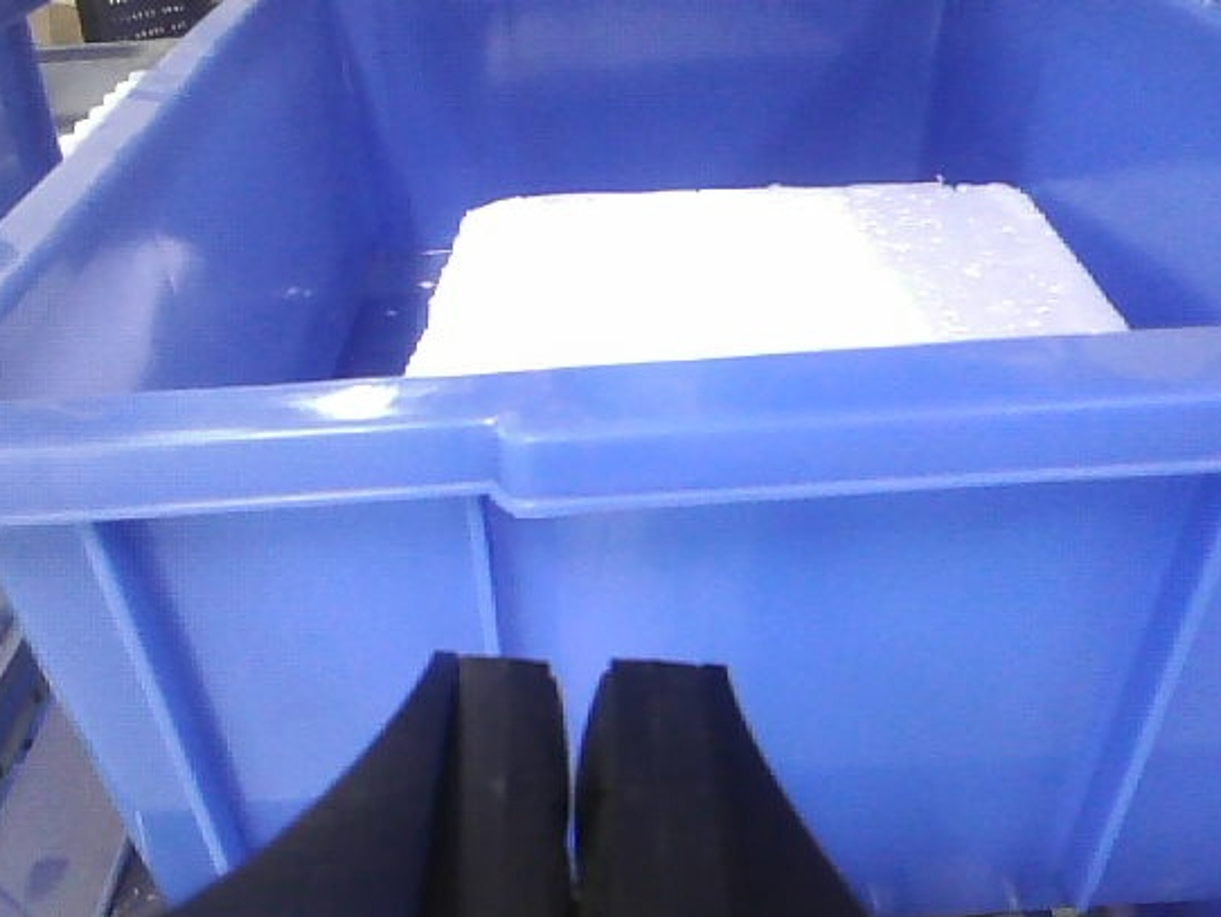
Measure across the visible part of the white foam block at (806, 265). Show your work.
Physical size ≈ 24.5 cm
Endpoints: (434, 290), (1068, 248)
Size in the image = sqrt((1068 - 434)^2 + (290 - 248)^2) = 635 px
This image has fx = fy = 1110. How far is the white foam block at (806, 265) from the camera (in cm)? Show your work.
Distance from the camera = focal length * physical size / size in the image = 1110 * 24.5 / 635 = 42.8 cm
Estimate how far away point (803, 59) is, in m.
0.580
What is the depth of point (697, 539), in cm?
20.5
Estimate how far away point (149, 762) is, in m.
0.248
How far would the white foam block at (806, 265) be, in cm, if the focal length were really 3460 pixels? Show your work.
Distance from the camera = focal length * physical size / size in the image = 3460 * 24.5 / 635 = 133.5 cm
